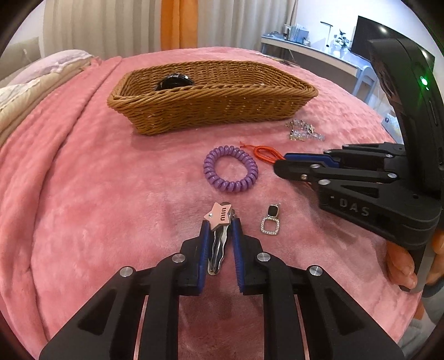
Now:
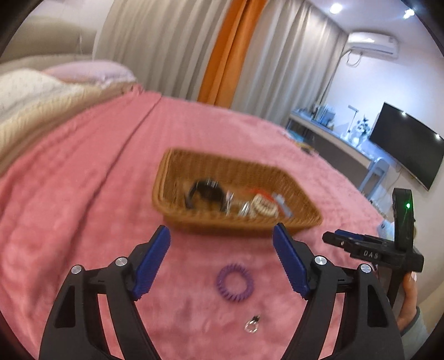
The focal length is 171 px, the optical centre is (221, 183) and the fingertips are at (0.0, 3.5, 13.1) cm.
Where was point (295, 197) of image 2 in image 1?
[280, 81]
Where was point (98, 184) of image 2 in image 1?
[63, 134]
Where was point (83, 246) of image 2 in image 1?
[50, 194]
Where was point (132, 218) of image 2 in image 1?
[98, 144]
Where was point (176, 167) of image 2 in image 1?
[140, 84]
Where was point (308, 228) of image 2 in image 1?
[305, 106]
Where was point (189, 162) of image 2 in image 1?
[153, 76]
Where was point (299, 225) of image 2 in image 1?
[293, 94]
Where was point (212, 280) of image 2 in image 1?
[198, 172]
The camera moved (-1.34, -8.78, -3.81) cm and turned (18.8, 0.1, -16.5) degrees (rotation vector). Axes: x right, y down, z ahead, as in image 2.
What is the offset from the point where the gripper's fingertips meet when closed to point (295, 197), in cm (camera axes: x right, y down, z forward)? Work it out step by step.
Same point in image 1: (280, 81)
Lens distortion: too large to triangulate
Depth by eye ≈ 34.2 cm
Right of the camera ≈ 15.7 cm
Down from the camera ≈ 2.9 cm
Offset = (right, down, depth) - fingertips = (15.7, 2.9, 34.2) - (0.0, 3.5, 13.1) = (15.7, -0.6, 21.1) cm
Between the fingers? no
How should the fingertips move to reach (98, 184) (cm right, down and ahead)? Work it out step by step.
Same point in image 1: (63, 134)
Lens distortion: too large to triangulate
Depth by eye ≈ 24.0 cm
Right of the camera ≈ -21.4 cm
Down from the camera ≈ 0.1 cm
Offset = (right, down, depth) - fingertips = (-21.4, 0.1, 24.0) - (0.0, 3.5, 13.1) = (-21.4, -3.4, 10.9) cm
Between the fingers? no
